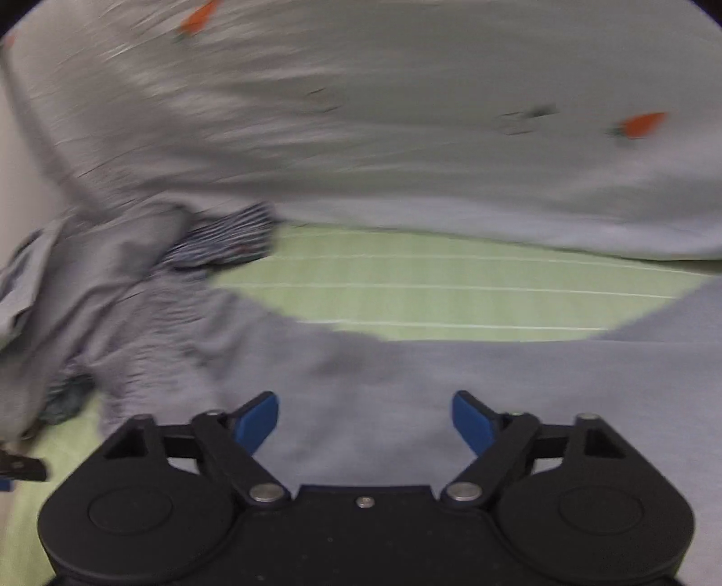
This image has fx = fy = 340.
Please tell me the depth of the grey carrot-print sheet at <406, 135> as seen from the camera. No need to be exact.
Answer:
0.29 m
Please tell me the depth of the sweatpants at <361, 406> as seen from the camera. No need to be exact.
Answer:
0.24 m
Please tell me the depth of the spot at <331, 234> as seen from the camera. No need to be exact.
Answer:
0.39 m
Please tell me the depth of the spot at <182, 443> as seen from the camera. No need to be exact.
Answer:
0.08 m
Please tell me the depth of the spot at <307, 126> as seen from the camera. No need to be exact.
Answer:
0.30 m
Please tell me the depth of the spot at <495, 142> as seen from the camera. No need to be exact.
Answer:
0.28 m
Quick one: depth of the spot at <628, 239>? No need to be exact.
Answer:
0.29 m
